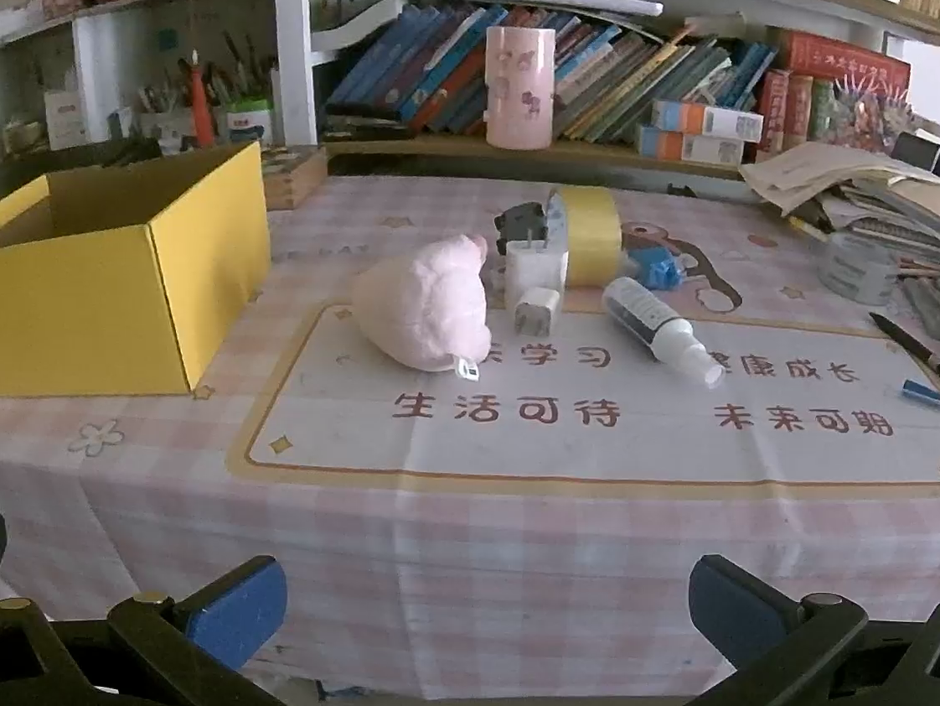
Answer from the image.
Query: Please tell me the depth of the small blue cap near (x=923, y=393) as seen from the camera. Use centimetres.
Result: About 38.1 centimetres.
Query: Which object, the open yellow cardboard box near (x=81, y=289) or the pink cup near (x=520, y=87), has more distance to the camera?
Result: The pink cup, it's more distant.
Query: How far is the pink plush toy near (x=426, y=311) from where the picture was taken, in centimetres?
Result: Close to 35.3 centimetres.
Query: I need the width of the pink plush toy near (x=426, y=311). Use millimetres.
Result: Approximately 86 millimetres.
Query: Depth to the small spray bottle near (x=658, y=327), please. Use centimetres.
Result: I'd estimate 39.8 centimetres.
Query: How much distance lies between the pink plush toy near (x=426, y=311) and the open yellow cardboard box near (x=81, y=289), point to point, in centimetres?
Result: Around 21.5 centimetres.
